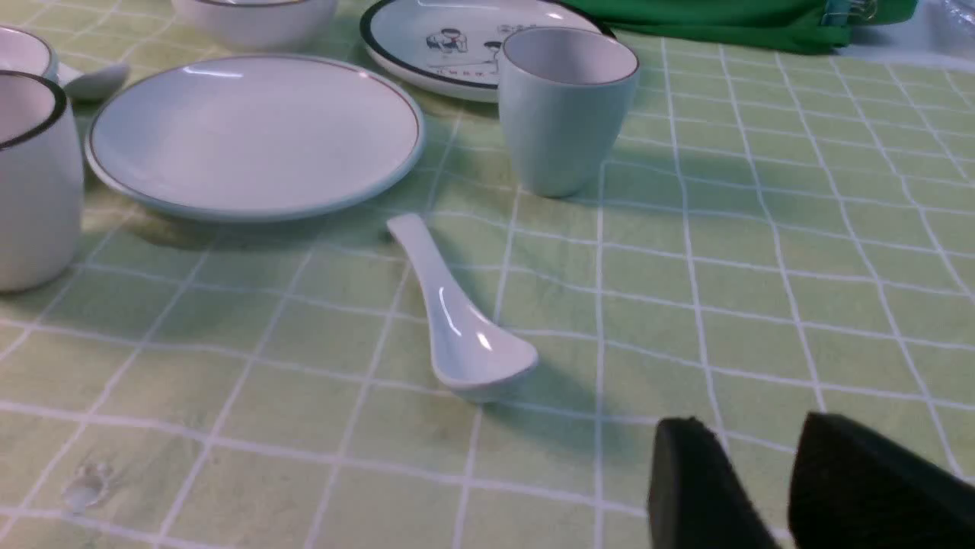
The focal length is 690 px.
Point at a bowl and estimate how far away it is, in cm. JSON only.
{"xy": [252, 25], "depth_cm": 44.3}
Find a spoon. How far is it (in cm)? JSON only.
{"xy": [482, 357], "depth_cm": 28.7}
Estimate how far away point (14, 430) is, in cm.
25.4
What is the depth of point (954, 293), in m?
0.371
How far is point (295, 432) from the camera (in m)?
0.265
